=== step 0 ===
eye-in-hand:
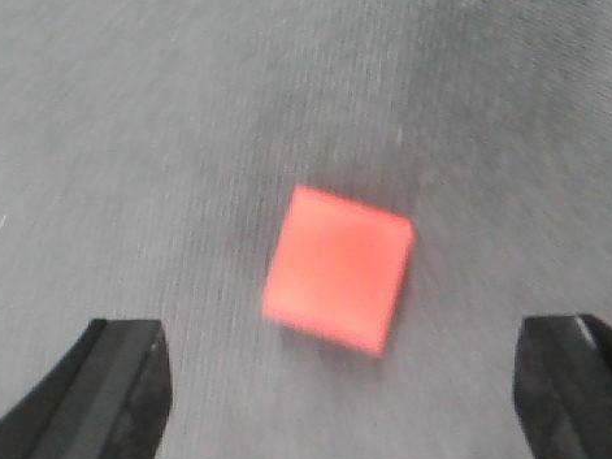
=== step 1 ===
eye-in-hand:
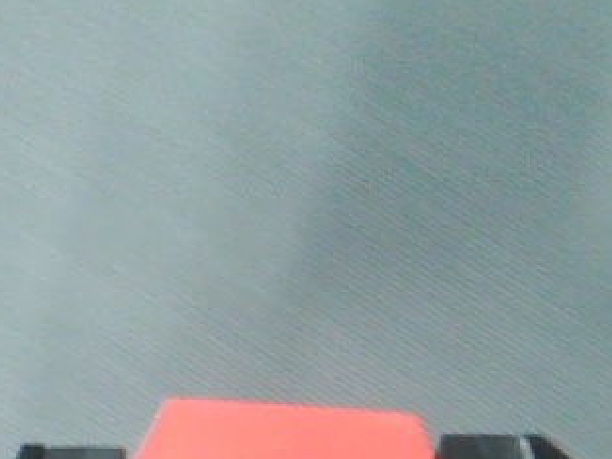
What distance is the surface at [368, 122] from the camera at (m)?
0.235
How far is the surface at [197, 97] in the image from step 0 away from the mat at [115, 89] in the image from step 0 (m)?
0.028
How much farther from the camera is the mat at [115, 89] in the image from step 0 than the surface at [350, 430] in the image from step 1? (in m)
0.100
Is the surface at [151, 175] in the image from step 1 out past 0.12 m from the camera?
Yes.
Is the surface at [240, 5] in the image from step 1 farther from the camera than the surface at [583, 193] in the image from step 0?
Yes.
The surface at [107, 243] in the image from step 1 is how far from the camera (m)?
0.227
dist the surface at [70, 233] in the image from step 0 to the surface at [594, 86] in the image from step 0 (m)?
0.179
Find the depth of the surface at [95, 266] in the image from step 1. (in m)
0.226
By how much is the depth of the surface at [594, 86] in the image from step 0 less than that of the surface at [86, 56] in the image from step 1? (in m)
0.032
